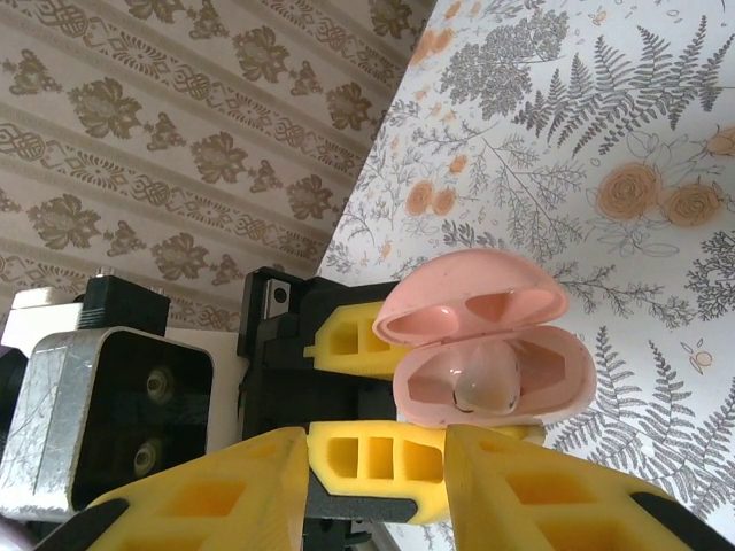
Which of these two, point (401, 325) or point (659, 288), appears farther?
point (659, 288)

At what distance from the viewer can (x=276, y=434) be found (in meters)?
0.085

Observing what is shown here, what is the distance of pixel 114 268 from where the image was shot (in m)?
0.563

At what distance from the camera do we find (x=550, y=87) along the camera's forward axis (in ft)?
1.224

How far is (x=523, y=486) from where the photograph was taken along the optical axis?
0.071 meters

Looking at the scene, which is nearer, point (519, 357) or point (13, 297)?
point (519, 357)

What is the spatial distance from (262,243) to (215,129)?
0.166m

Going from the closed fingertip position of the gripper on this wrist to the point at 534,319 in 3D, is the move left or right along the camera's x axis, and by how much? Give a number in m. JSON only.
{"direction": "right", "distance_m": 0.042}

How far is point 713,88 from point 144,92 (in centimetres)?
54.7

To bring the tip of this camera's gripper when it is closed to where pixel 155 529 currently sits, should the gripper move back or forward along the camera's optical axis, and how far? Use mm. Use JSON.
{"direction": "back", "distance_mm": 36}

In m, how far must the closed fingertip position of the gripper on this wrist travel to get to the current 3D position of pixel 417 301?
0.038

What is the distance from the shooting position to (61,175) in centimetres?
50.8

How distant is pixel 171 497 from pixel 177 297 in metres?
0.596

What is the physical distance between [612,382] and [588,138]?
0.585 feet

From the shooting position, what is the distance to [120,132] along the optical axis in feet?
1.711

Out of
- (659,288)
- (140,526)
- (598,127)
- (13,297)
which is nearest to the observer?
(140,526)

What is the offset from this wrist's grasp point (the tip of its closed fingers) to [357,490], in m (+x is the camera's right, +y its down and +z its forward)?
(-0.005, 0.026, 0.033)

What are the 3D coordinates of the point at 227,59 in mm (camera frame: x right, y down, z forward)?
(-177, -268, 551)

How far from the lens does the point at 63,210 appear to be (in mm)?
519

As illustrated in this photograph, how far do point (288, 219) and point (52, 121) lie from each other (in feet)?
0.978

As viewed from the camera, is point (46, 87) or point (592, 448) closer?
point (592, 448)

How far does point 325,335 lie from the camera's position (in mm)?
149

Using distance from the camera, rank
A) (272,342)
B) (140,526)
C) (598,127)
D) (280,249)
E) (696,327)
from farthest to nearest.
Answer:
(280,249) > (598,127) > (696,327) > (272,342) > (140,526)

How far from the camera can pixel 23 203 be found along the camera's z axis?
499mm

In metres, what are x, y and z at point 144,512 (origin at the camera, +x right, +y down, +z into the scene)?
(-0.031, 0.032, 0.060)

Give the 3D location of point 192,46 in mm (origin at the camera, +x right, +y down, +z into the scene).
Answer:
(-213, -273, 529)

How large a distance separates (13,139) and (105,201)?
0.342 feet
